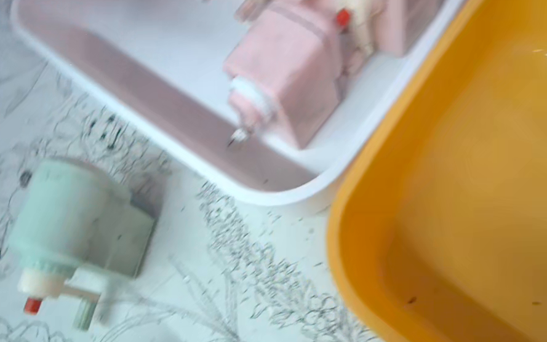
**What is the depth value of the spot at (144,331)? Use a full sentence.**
Relative to the camera, the spot at (144,331) sits at a depth of 12.1 inches.

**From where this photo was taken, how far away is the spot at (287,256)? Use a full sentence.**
The spot at (287,256) appears at a camera distance of 11.9 inches.

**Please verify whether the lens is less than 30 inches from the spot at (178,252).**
Yes

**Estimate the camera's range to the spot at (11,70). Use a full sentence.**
In this image, the depth of the spot at (11,70) is roughly 18.4 inches.

